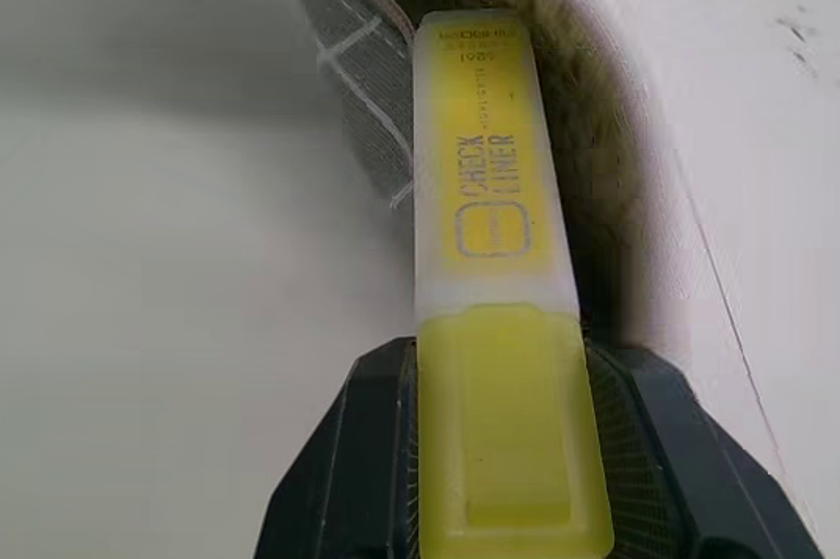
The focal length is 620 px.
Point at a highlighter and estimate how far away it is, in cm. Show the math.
Location: (497, 342)
Opposite edges: (415, 295), (575, 291)
Size in the image = √((575 − 415)² + (295 − 291)²) = 160 px
Actual size ≈ 2.4 cm
Distance = focal length × actual size / size in the image = 620 × 2.4 / 160 = 9.3 cm
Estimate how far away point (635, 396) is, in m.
0.073
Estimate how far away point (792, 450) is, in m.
0.259
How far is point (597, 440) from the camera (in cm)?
8.0
